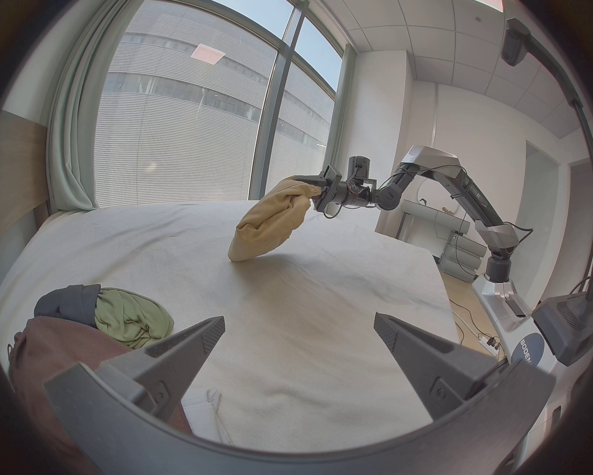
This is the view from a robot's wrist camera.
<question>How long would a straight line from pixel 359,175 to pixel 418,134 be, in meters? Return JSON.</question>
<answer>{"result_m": 2.72}</answer>
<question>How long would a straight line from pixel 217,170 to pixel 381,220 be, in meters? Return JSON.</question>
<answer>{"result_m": 2.06}</answer>
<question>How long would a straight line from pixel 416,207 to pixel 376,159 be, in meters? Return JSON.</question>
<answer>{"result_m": 0.87}</answer>
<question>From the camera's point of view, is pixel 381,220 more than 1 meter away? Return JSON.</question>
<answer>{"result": true}</answer>
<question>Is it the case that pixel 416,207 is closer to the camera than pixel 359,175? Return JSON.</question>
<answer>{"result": false}</answer>
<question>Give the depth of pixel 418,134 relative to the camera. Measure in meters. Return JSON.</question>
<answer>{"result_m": 1.86}</answer>
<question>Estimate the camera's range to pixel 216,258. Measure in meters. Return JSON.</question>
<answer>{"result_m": 0.40}</answer>
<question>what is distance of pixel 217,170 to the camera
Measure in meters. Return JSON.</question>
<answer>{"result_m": 1.20}</answer>
